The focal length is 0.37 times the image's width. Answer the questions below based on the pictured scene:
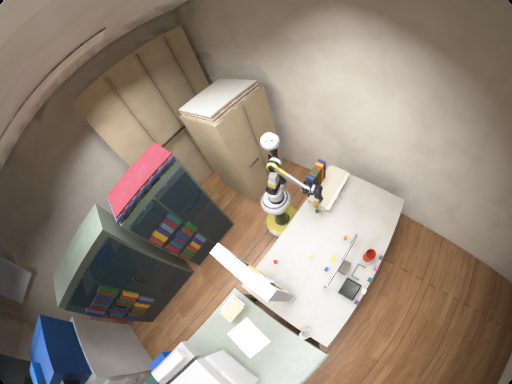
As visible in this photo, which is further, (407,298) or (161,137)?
(161,137)

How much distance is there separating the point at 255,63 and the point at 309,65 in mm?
748

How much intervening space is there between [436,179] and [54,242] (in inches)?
208.70

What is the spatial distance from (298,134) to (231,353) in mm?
2819

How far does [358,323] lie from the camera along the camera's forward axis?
1.727 meters

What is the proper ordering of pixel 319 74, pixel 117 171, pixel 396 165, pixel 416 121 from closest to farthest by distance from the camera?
pixel 416 121
pixel 319 74
pixel 396 165
pixel 117 171

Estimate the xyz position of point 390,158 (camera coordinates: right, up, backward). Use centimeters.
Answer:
(155.5, 38.7, -180.8)

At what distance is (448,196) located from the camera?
4.695 ft

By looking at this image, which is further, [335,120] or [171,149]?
[171,149]

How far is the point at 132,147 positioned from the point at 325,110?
261.9 centimetres

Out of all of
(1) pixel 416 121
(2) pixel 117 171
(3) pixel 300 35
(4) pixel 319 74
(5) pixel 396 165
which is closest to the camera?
(1) pixel 416 121

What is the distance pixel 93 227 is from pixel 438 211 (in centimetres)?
401.8

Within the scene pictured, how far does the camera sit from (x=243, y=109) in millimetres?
1974

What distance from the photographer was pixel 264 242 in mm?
2690

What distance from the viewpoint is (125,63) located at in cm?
164.9

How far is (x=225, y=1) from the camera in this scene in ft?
4.455

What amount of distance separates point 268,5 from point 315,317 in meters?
2.941

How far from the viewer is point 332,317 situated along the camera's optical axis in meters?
1.333

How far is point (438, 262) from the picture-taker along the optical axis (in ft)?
5.569

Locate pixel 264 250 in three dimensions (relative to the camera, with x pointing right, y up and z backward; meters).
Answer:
(0.121, -0.829, -2.624)

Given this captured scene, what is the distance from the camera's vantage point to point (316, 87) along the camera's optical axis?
1793mm

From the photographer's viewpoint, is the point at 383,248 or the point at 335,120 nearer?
the point at 383,248

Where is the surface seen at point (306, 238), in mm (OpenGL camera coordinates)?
(500, -461, -1811)
